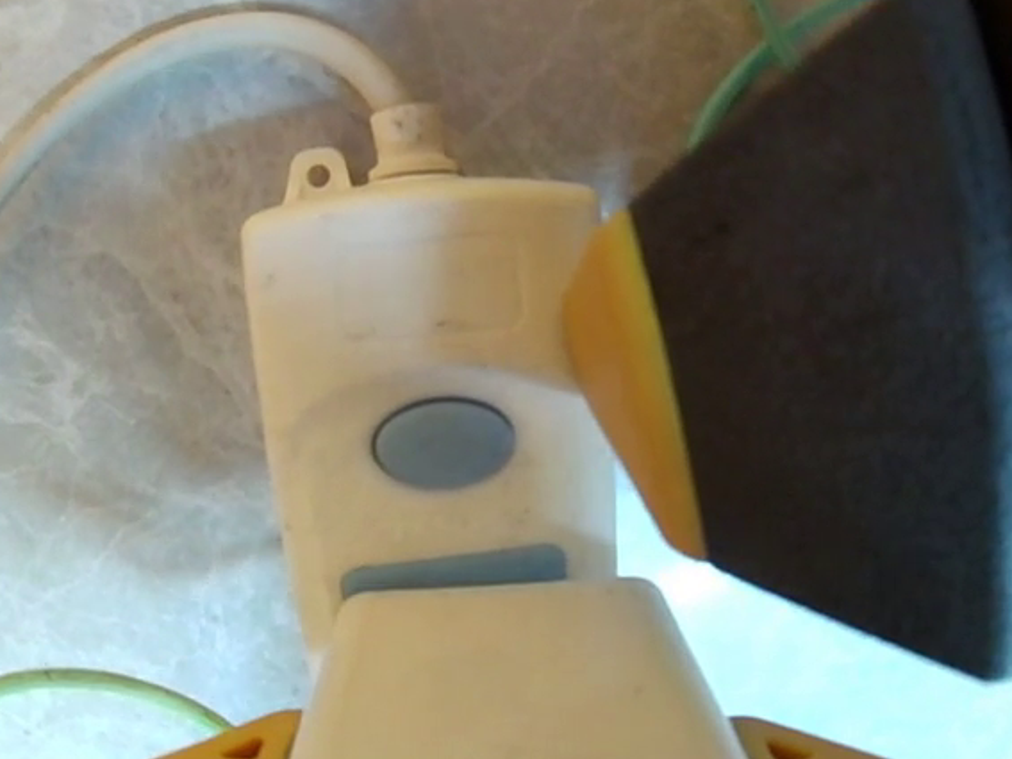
Answer down or up: on screen, which way is the socket at <414, 315> from the grey button at <443, 442>?
Answer:
up
If the robot picked up the socket at <414, 315> and carried it over to the plug at <511, 711>, would it move up or down in the image?
Answer:
down
